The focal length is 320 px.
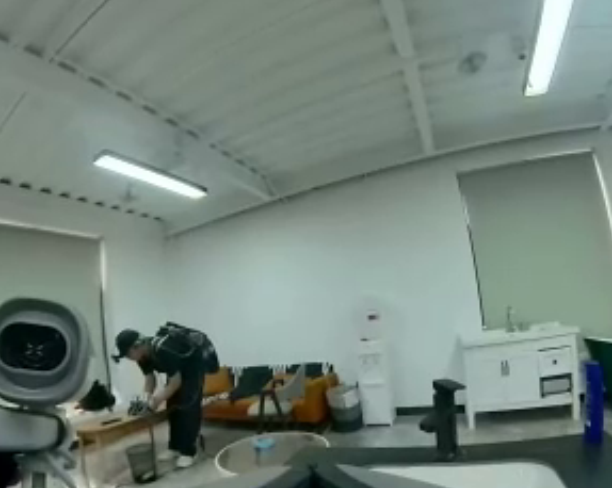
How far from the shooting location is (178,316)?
4146 mm

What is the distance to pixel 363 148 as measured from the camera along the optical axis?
129.22 inches

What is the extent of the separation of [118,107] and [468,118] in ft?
9.54

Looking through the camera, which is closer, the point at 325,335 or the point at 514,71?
the point at 514,71

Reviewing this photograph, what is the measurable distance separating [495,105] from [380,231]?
5.329ft

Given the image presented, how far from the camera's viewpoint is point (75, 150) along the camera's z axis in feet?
8.26

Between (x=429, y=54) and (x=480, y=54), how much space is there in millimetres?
383

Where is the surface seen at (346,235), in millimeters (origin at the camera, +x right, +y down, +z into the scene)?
(429, -96, 3429)

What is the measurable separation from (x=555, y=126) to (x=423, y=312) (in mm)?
2239

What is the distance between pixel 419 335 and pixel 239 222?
2.49 metres

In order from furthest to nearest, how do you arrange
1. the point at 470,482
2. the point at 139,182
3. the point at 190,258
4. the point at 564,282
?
1. the point at 190,258
2. the point at 139,182
3. the point at 564,282
4. the point at 470,482

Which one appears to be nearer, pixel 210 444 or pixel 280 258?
pixel 210 444

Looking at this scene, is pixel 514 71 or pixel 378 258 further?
pixel 378 258

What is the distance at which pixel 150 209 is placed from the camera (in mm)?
4027

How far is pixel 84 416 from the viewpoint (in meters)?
2.68

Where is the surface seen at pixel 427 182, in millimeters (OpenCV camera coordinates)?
(1235, -661, 3211)

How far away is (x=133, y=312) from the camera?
377.4 cm

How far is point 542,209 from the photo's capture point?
2.74 meters

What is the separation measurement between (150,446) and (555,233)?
4009 millimetres

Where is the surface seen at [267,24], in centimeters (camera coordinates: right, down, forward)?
(-22.7, -128.6, 175.8)

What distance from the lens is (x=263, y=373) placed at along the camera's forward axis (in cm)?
338.0

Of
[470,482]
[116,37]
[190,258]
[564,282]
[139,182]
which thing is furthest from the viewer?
[190,258]

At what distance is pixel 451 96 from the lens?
2533mm
